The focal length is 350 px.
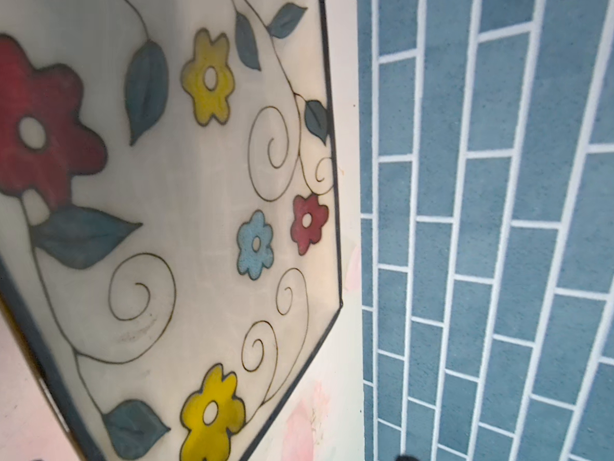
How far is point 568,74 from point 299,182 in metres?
0.254

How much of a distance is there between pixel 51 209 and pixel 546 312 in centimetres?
45.4

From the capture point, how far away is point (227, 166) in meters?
0.164

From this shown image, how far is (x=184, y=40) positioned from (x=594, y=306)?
424mm

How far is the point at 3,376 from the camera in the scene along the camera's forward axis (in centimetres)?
10.6

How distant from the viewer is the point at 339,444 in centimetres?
45.2

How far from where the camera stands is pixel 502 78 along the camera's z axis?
0.369 metres

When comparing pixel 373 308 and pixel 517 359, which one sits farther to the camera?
pixel 373 308

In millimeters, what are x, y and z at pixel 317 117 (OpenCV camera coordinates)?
(3, -64, 236)

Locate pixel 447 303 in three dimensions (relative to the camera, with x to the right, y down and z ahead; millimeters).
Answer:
(156, 83, 455)

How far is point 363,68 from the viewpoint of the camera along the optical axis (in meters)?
0.408

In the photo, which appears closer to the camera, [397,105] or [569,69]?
[569,69]

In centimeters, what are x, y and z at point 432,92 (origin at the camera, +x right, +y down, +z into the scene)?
(11.2, -12.0, 39.3)

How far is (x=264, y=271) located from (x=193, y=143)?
8.3 centimetres

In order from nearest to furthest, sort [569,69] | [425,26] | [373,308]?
[569,69]
[425,26]
[373,308]

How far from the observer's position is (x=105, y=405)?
10.2 centimetres

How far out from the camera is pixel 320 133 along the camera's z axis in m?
0.241

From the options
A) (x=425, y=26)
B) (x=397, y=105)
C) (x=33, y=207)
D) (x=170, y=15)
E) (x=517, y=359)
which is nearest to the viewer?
(x=33, y=207)

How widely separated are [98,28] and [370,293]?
1.447 feet

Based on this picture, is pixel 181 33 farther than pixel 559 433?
No

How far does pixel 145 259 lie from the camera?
12.1 centimetres

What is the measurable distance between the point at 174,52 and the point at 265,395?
0.172 metres

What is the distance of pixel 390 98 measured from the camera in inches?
16.10
